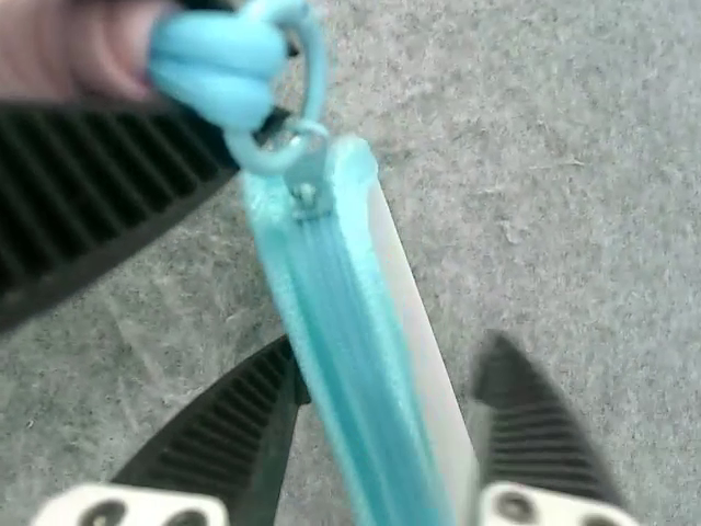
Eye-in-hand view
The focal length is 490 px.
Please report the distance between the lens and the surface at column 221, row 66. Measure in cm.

Roughly 6.0 cm

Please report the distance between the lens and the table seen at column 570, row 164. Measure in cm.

Roughly 27.4 cm

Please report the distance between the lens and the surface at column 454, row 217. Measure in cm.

Roughly 24.5 cm

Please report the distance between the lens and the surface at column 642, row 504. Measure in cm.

Roughly 29.9 cm

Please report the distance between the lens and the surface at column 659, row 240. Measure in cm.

Roughly 30.2 cm

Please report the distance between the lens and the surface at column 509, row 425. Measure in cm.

Roughly 9.2 cm

